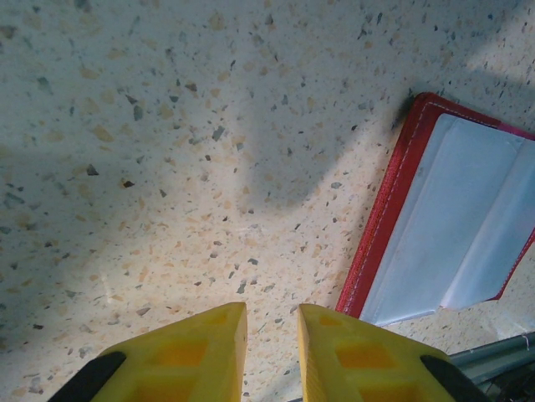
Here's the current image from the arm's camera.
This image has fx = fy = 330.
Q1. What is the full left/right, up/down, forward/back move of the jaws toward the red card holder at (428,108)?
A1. Seen from the gripper's frame, the fingertips reach the red card holder at (428,108) by moving 5.2 centimeters to the right, 5.1 centimeters up and 4.5 centimeters forward.

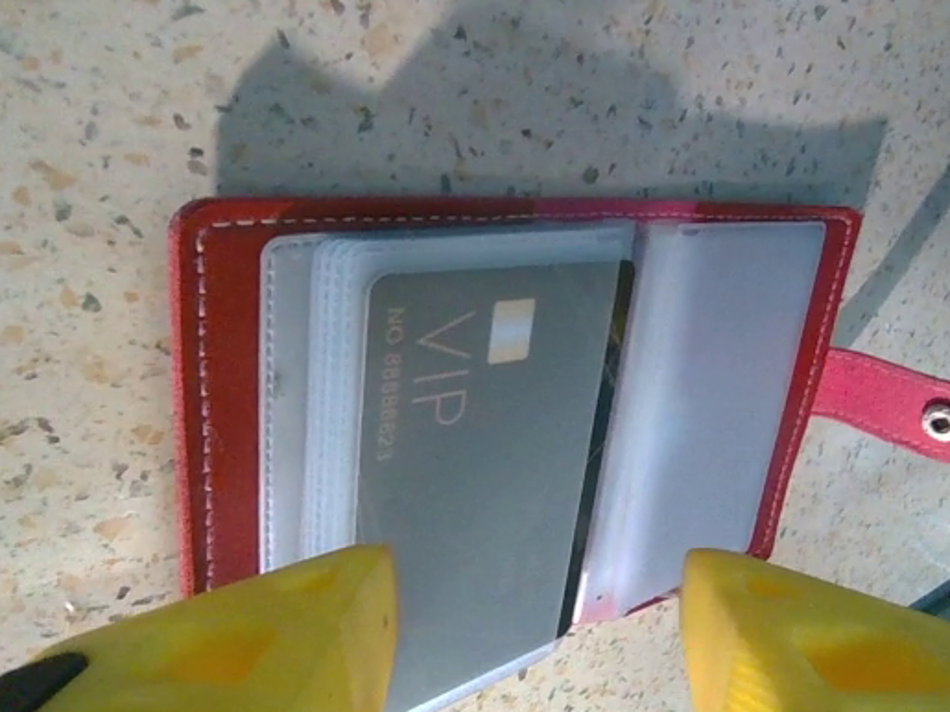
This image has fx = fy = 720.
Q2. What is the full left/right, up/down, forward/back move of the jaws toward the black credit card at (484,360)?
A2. Seen from the gripper's frame, the fingertips reach the black credit card at (484,360) by moving 0.9 centimeters to the left, 1.3 centimeters up and 3.5 centimeters forward.

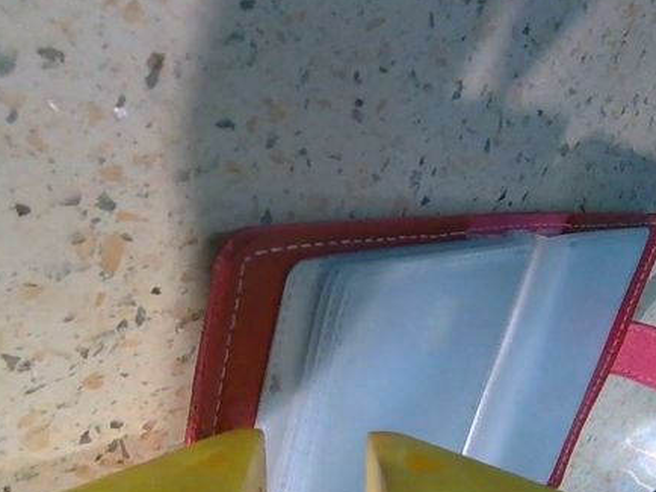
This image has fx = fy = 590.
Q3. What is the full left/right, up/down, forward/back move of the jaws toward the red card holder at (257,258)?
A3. Seen from the gripper's frame, the fingertips reach the red card holder at (257,258) by moving 0.8 centimeters to the left, 3.3 centimeters up and 0.7 centimeters forward.

